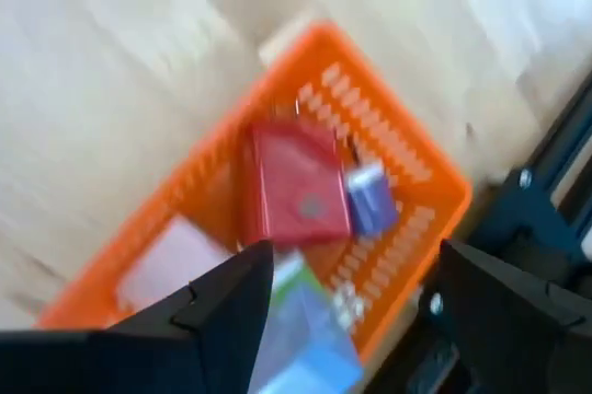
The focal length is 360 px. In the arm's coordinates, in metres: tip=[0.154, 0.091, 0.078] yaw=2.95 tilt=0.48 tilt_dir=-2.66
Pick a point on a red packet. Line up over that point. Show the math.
Red packet: at (297, 186)
Going straight down, the gripper lands at: (310, 231)
Gap right in the picture ≈ -0.005 m
Gap up in the picture ≈ 0.019 m
Picture right, in the arm's axes = (cos(yaw), sin(yaw)) = (cos(2.95), sin(2.95)) = (-0.982, 0.190)
Picture up, in the arm's axes = (-sin(yaw), cos(yaw)) = (-0.190, -0.982)
Move = gap right × picture right + gap up × picture up = -0.005 × (-0.982, 0.190) + 0.019 × (-0.190, -0.982) = (0.001, -0.020) m
Target = tip + move = (0.154, 0.091) + (0.001, -0.020) = (0.155, 0.071) m
Length of the move = √(0.001² + (-0.020)²) = 0.02002 m
Lined up before the move (within 0.02 m)? 0.02002 ≥ 0.02, so no
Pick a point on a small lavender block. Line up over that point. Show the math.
Small lavender block: at (370, 199)
Going straight down, the gripper lands at: (310, 231)
Gap right in the picture ≈ 0.038 m
Gap up in the picture ≈ 0.011 m
Picture right, in the arm's axes = (cos(yaw), sin(yaw)) = (cos(2.95), sin(2.95)) = (-0.982, 0.190)
Picture up, in the arm's axes = (-sin(yaw), cos(yaw)) = (-0.190, -0.982)
Move = gap right × picture right + gap up × picture up = 0.038 × (-0.982, 0.190) + 0.011 × (-0.190, -0.982) = (-0.039, -0.004) m
Target = tip + move = (0.154, 0.091) + (-0.039, -0.004) = (0.115, 0.087) m
Length of the move = √((-0.039)² + (-0.004)²) = 0.039 m
Lined up before the move (within 0.02 m)? 0.039 ≥ 0.02, so no
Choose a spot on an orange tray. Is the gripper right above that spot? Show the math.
Orange tray: at (411, 164)
Going straight down, the gripper lands at: (310, 231)
Gap right in the picture ≈ 0.060 m
Gap up in the picture ≈ 0.030 m
Picture right, in the arm's axes = (cos(yaw), sin(yaw)) = (cos(2.95), sin(2.95)) = (-0.982, 0.190)
Picture up, in the arm's axes = (-sin(yaw), cos(yaw)) = (-0.190, -0.982)
Move = gap right × picture right + gap up × picture up = 0.060 × (-0.982, 0.190) + 0.030 × (-0.190, -0.982) = (-0.065, -0.018) m
Target = tip + move = (0.154, 0.091) + (-0.065, -0.018) = (0.089, 0.073) m
Length of the move = √((-0.065)² + (-0.018)²) = 0.067 m
Lined up (within 0.02 m)? 0.067 ≥ 0.02, so no
